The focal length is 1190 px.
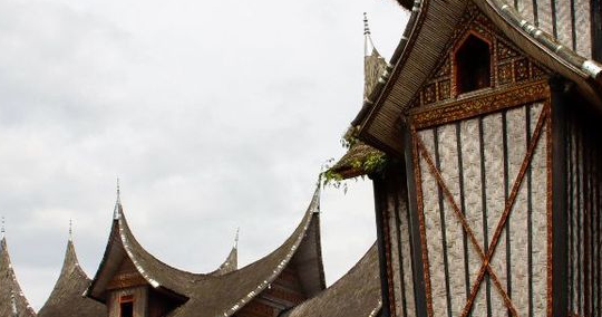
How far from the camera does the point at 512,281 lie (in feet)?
50.6

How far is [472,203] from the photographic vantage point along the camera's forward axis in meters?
16.1

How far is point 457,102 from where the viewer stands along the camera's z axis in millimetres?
16374

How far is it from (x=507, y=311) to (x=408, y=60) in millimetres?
3827

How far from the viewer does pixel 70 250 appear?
39898 millimetres

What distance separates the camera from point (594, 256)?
16.1 meters

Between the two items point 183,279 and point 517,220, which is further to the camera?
point 183,279

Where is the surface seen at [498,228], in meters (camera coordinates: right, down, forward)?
(2.62, 0.92, 15.70)

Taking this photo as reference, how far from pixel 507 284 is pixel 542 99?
8.08ft

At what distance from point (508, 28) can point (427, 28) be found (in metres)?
1.38

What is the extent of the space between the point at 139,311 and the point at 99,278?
1637mm

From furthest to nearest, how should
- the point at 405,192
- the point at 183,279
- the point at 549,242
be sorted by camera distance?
1. the point at 183,279
2. the point at 405,192
3. the point at 549,242

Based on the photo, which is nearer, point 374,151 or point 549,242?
point 549,242

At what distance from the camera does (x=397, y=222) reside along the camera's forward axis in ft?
60.3

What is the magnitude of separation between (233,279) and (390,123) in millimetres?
16638

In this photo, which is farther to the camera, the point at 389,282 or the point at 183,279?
the point at 183,279

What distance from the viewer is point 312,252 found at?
3315cm

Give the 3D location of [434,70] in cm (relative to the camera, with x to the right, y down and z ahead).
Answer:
(189, -124, 1685)

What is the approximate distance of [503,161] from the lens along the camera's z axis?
15.8 metres

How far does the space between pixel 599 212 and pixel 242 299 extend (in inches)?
630

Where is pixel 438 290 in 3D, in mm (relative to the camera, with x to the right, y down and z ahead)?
(1881, 1803, 16215)

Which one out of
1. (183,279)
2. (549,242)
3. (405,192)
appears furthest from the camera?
(183,279)

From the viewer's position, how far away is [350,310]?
1104 inches
